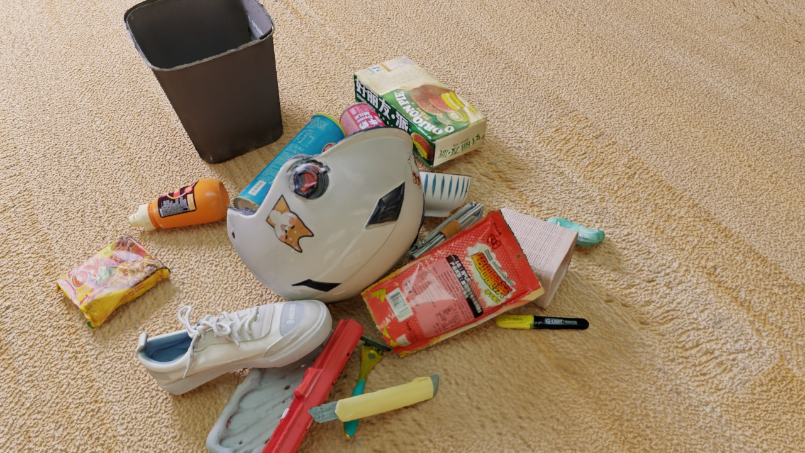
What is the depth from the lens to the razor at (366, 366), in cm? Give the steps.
Edge pixels: (379, 348), (346, 438)
Real size across the line of sight ~ 11.9 cm
Apparent size = sqrt((379 - 346)**2 + (438 - 348)**2) = 96 px
Focal length ~ 580 px
Distance = focal length * real size / apparent size = 580 * 11.9 / 96 = 71.9 cm
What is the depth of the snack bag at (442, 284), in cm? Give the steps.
Edge pixels: (377, 329), (522, 250)
Real size across the line of sight ~ 20.8 cm
Apparent size = sqrt((522 - 377)**2 + (329 - 250)**2) = 165 px
Distance = focal length * real size / apparent size = 580 * 20.8 / 165 = 73.1 cm
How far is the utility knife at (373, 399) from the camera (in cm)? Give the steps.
Edge pixels: (313, 419), (438, 384)
Real size across the line of sight ~ 15.2 cm
Apparent size = sqrt((438 - 313)**2 + (419 - 384)**2) = 130 px
Distance = focal length * real size / apparent size = 580 * 15.2 / 130 = 67.8 cm
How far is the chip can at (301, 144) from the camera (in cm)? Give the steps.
Edge pixels: (233, 206), (336, 121)
Real size across the line of sight ~ 21.2 cm
Apparent size = sqrt((336 - 233)**2 + (206 - 121)**2) = 134 px
Distance = focal length * real size / apparent size = 580 * 21.2 / 134 = 91.8 cm
